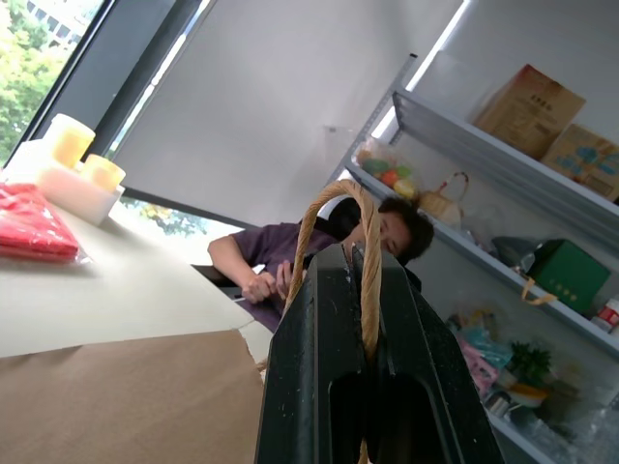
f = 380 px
What's the straight distance from the point at (95, 161) over to the point at (123, 30)?
A: 485 mm
B: 155 mm
C: 88 mm
D: 274 mm
A

In terms of distance to the camera, which is greater: the point at (123, 30) or the point at (362, 195)?
A: the point at (123, 30)
B: the point at (362, 195)
A

Between the point at (55, 274) and the point at (362, 195), how far is it?
A: 136 mm
B: 457 mm
C: 74 mm
D: 250 mm
B

depth of the point at (0, 377)
A: 962 mm
B: 252 mm
C: 493 mm
D: 129 mm
B

